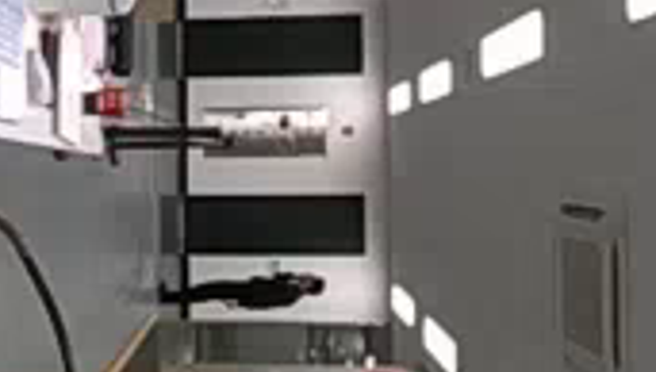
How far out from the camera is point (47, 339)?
14.835ft

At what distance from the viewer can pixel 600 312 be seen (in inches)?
166.41

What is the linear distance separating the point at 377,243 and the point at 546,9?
5.36 metres

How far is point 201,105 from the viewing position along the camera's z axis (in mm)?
9479

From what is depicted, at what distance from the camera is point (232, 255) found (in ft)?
32.93

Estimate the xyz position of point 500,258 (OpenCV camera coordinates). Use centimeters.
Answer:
(111.1, 47.9, 592.1)

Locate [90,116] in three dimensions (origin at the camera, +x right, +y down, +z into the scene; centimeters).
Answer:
(-59.3, -17.2, 200.4)

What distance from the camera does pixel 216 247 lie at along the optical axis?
10.05 meters

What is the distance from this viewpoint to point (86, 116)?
1.98 meters

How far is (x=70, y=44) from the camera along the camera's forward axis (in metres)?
1.78

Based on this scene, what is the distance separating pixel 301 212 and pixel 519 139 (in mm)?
4752

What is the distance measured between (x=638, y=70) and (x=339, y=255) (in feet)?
21.09

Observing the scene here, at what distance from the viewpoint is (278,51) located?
9354mm

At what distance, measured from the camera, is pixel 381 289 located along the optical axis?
10.10 metres

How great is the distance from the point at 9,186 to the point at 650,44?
9.457 feet

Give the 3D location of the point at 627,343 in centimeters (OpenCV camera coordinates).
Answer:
(128.6, 68.8, 401.9)
